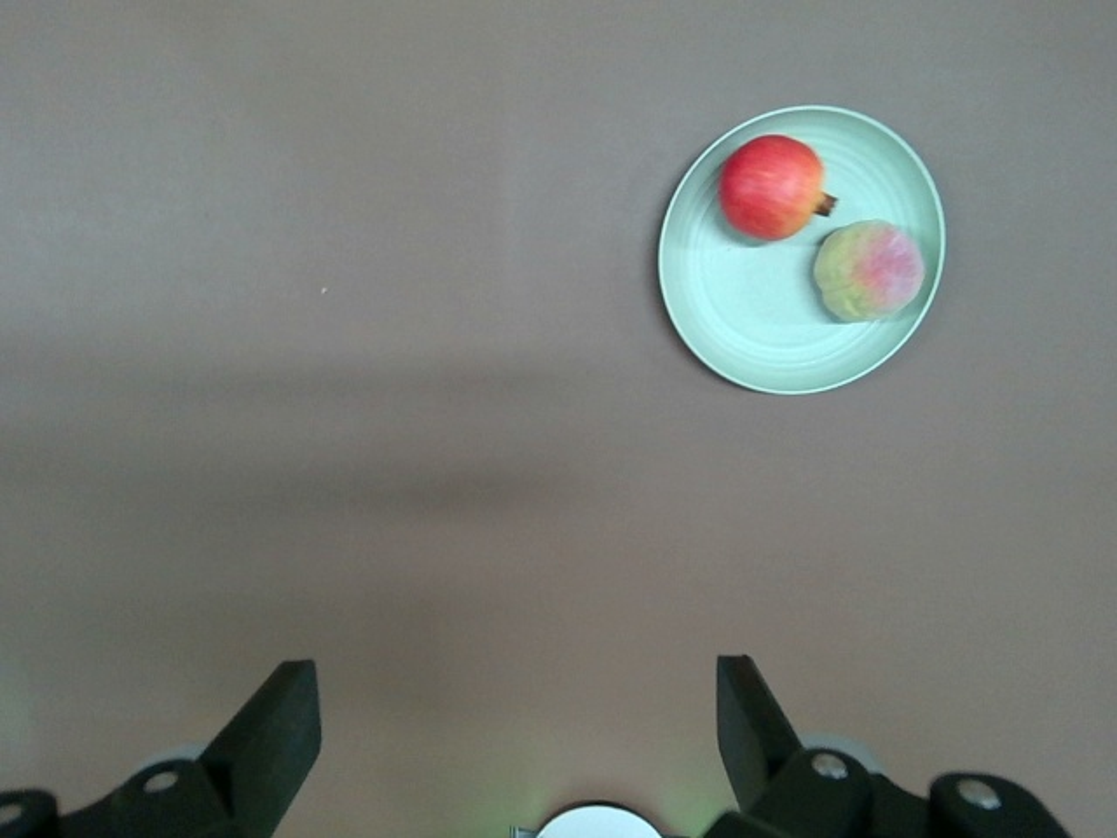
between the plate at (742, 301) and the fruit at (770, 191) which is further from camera the plate
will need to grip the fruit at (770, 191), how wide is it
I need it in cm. about 7.3 cm
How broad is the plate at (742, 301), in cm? about 22.8 cm
